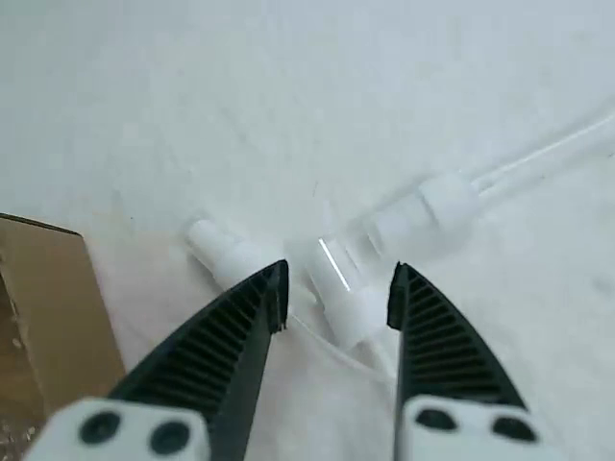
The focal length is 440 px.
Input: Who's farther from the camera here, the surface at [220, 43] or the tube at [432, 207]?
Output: The surface at [220, 43], by depth.
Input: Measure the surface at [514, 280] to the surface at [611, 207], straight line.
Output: Looks like 4.8cm.
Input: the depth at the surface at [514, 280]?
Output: Depth: 17.6cm.
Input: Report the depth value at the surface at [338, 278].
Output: I'd estimate 17.5cm.
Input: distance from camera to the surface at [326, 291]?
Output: I'd say 17.8cm.
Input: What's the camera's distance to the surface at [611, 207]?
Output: The camera is 17.4cm from the surface at [611, 207].
